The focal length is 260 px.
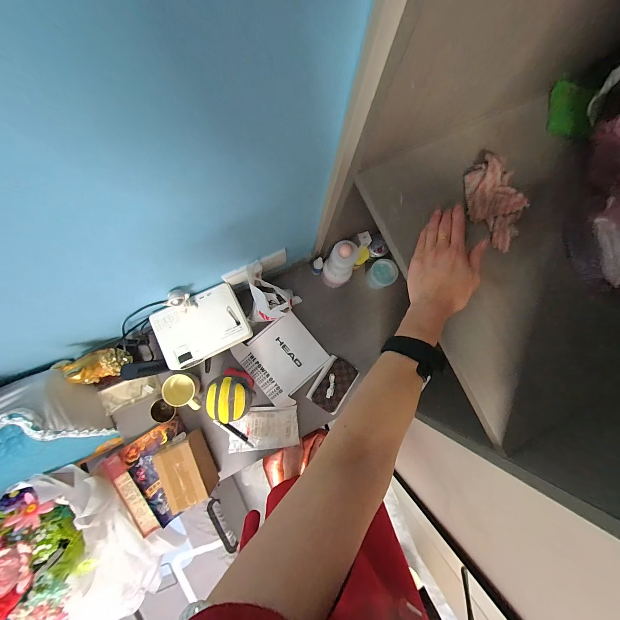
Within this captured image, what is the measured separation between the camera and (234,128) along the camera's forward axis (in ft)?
1.835

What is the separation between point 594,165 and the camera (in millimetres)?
367

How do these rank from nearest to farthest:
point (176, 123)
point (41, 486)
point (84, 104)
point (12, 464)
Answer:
point (84, 104)
point (176, 123)
point (12, 464)
point (41, 486)

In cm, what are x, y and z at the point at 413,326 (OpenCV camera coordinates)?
(13.1, 2.1, 33.4)

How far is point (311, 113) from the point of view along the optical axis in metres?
0.586

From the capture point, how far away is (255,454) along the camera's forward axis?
0.782 meters

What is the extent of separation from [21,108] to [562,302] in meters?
0.725

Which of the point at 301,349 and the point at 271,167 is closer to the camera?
the point at 271,167

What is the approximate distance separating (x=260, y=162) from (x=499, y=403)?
67.2 centimetres

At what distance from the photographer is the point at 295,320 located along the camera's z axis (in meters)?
0.764

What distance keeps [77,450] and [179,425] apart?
26.4 cm

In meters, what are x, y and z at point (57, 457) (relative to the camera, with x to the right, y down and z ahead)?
(-0.651, 0.381, 0.678)

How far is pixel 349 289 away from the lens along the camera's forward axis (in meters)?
0.856

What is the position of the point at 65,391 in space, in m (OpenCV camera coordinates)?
(-0.568, 0.189, 0.612)

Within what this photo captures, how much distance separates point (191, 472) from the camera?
25.20 inches

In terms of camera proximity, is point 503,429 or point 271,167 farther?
point 271,167

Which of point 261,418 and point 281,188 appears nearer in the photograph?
point 281,188

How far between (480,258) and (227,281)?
0.545 m

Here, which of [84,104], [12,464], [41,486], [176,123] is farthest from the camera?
[41,486]

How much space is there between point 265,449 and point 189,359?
36.4cm

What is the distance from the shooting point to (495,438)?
359 mm

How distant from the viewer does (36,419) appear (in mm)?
565

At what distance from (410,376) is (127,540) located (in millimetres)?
1075
